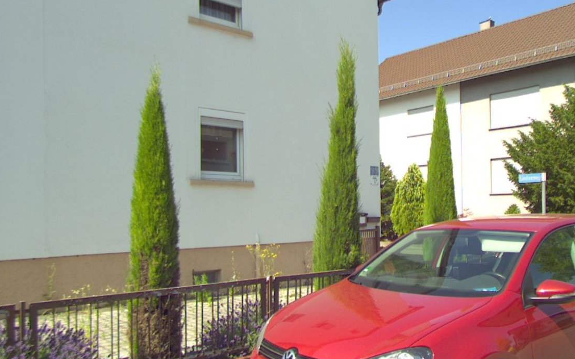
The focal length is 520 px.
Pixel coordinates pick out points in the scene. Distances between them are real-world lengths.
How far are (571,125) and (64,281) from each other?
54.4 feet

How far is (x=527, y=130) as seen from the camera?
69.2 ft

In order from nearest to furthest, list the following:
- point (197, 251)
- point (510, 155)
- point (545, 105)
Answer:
point (197, 251), point (545, 105), point (510, 155)

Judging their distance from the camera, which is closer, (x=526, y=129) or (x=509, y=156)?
(x=526, y=129)

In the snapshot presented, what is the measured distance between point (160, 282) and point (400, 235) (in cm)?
504

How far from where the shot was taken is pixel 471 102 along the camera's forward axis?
76.1ft

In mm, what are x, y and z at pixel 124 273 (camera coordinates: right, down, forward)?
(-2522, 1420, 8070)

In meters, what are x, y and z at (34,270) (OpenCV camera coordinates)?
(-3.51, 1.23, 7.27)

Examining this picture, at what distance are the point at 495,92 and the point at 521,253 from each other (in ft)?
67.8

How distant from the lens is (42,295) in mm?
7320

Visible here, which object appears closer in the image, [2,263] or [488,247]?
[488,247]

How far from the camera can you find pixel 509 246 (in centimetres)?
387

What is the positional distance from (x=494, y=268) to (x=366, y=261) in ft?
3.71

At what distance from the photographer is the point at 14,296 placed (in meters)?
7.10

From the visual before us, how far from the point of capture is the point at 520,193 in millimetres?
19243

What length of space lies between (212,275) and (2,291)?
328 cm

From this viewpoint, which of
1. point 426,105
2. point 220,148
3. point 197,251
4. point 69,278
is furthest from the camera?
point 426,105

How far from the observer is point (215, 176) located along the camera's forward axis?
30.6ft

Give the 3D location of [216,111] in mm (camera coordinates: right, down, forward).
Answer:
(-1235, -1153, 9245)

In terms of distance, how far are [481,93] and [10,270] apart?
811 inches

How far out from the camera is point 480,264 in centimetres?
540

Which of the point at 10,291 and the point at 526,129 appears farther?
the point at 526,129

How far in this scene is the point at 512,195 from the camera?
70.7 feet
